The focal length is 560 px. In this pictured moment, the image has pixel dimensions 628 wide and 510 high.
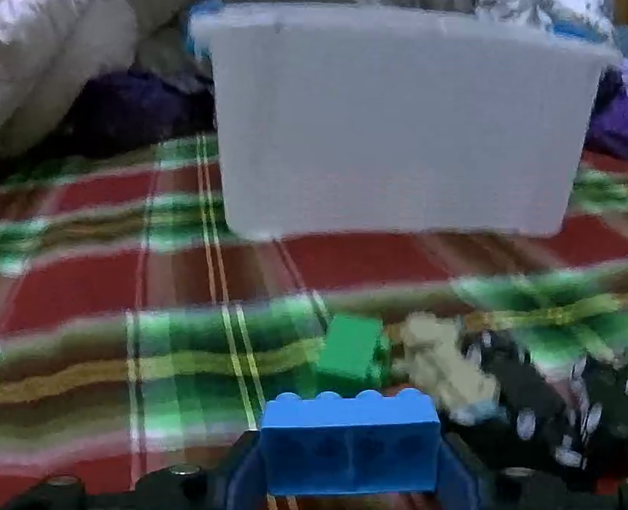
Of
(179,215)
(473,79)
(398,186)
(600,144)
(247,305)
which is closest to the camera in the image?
(247,305)

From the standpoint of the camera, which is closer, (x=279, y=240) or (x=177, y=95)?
(x=279, y=240)

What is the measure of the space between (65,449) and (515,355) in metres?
0.190

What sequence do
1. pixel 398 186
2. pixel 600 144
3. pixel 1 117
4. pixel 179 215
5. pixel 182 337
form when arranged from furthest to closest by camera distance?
1. pixel 600 144
2. pixel 1 117
3. pixel 179 215
4. pixel 398 186
5. pixel 182 337

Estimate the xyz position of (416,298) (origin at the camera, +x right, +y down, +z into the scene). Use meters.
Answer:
(0.054, 0.023, 0.289)

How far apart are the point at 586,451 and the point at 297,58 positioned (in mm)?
246

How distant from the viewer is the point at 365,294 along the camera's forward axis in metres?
0.291

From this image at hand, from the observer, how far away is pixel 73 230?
37.7 cm

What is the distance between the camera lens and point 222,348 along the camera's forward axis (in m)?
0.251

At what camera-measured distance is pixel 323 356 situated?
0.680ft

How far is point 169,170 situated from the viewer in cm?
48.0

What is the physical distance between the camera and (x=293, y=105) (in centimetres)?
31.7

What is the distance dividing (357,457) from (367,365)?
0.222ft

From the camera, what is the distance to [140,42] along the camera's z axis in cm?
57.3

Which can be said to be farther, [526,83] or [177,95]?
[177,95]

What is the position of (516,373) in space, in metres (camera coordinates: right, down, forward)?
(0.081, 0.046, 0.208)

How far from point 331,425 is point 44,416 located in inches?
5.74

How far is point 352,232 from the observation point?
1.190 feet

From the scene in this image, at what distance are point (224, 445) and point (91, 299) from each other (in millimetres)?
137

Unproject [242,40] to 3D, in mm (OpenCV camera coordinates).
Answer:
(-41, -121, 295)

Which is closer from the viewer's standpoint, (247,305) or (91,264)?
(247,305)

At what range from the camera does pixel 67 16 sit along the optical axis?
44.0cm

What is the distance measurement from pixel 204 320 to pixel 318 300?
59 mm
